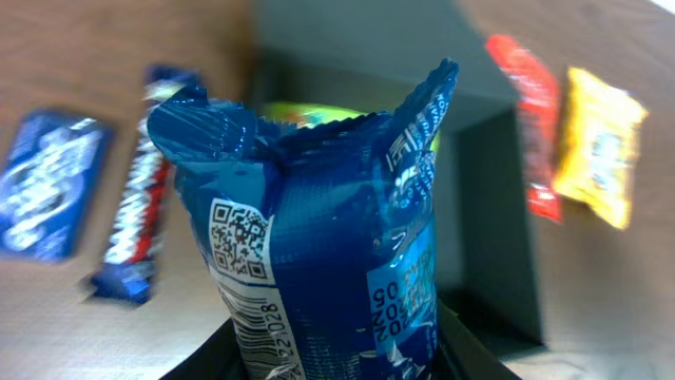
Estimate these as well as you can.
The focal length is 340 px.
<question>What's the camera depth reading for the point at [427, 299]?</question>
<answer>6.4 cm</answer>
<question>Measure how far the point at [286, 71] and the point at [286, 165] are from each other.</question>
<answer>14.8 cm</answer>
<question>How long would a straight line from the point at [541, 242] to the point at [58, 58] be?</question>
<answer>44.1 cm</answer>
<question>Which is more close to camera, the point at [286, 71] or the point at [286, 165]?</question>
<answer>the point at [286, 165]</answer>
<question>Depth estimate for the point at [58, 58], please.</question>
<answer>21.0 cm</answer>
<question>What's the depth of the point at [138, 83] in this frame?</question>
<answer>22.6 cm</answer>
